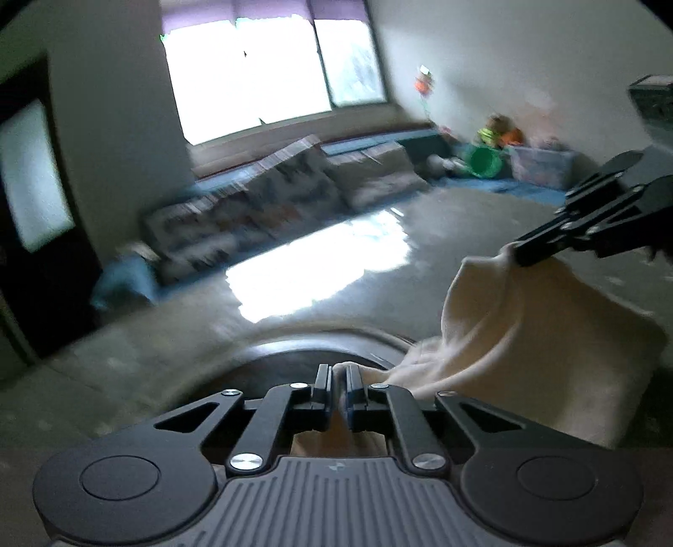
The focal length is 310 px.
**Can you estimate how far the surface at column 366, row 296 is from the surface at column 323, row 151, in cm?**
Around 166 cm.

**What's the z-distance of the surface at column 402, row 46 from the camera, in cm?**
Estimated at 214 cm.

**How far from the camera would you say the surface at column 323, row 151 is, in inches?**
Roughly 69 in.

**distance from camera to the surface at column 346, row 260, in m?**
It's about 0.44 m away.

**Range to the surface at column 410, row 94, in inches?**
The camera is 95 in from the surface at column 410, row 94.

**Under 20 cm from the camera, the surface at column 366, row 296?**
No

